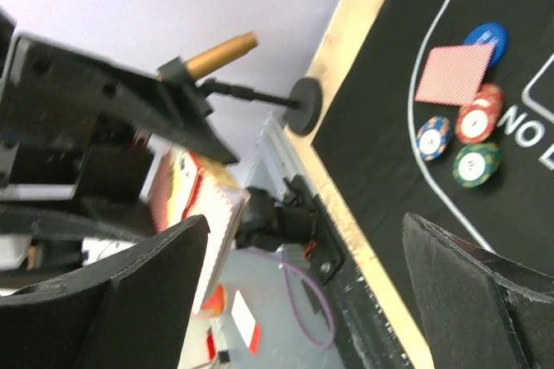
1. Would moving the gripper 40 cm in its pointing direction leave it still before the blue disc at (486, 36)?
no
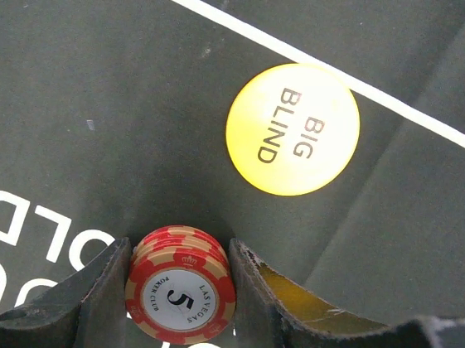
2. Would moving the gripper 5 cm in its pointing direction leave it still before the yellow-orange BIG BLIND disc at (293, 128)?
no
